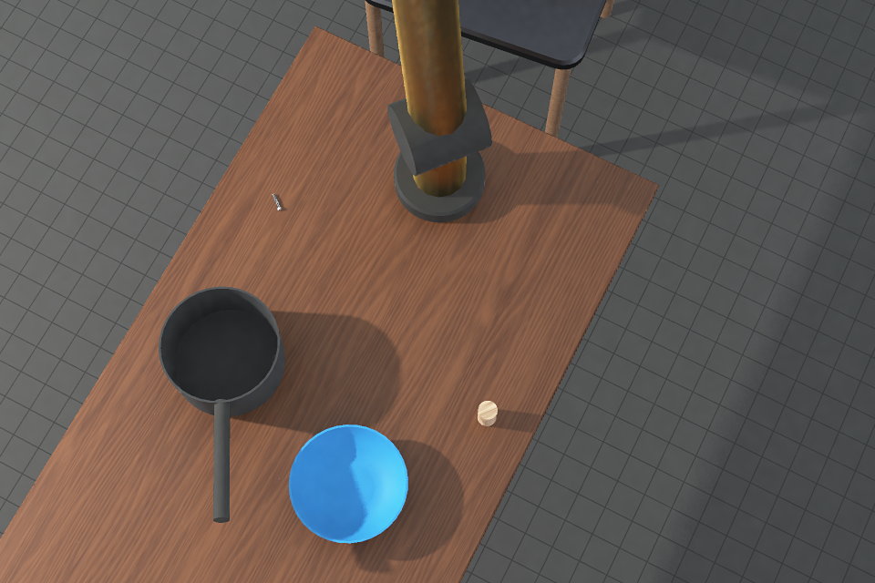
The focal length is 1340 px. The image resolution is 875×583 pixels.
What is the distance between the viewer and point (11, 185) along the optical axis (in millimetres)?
2853

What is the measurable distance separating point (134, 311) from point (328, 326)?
0.900 m

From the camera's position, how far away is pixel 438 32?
5.349ft

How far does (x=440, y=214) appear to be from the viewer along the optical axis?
2.012 meters

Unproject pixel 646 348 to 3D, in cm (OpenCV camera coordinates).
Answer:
(42.6, 11.6, 273.6)

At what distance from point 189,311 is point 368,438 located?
319 mm

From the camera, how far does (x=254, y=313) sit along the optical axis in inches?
78.26

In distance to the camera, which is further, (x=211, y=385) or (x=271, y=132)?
(x=271, y=132)

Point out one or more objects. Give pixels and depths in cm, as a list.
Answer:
- bowl [348, 484]: 191.3 cm

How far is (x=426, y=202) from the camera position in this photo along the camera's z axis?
6.613ft

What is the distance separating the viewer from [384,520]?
187.6 centimetres

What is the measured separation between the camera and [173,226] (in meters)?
2.823

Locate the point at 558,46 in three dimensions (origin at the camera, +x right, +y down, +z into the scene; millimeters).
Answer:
(219, -445, 2439)

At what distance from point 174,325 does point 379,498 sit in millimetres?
384

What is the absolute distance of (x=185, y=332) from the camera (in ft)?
6.505

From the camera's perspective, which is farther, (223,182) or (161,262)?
(161,262)

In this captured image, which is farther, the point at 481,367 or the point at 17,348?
the point at 17,348

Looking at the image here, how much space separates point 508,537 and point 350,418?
777 millimetres
